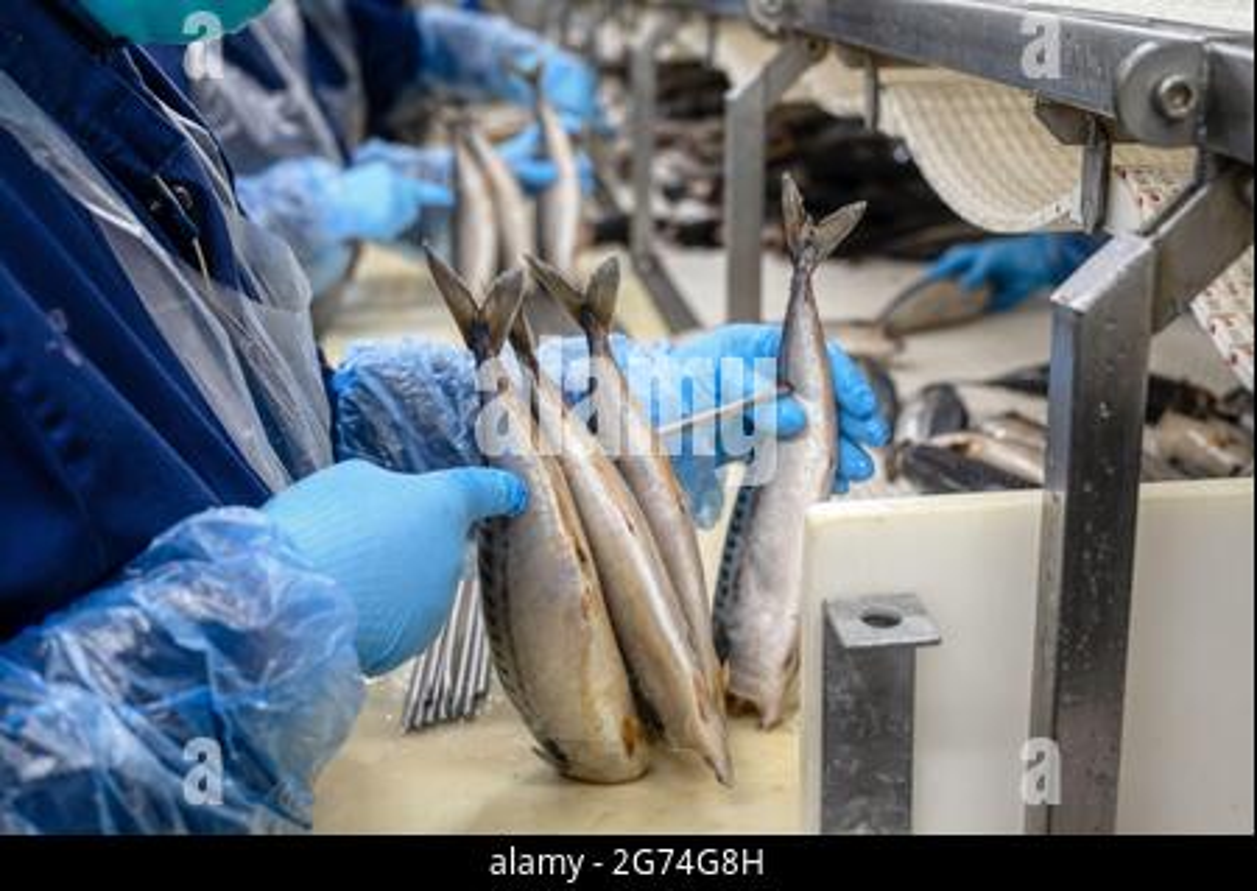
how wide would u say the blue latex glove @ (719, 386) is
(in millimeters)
Around 109 millimetres across.
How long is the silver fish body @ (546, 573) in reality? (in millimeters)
around 262 millimetres
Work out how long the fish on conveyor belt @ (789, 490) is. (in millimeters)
Estimated 260 millimetres.
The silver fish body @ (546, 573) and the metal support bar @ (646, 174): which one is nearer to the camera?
The silver fish body.
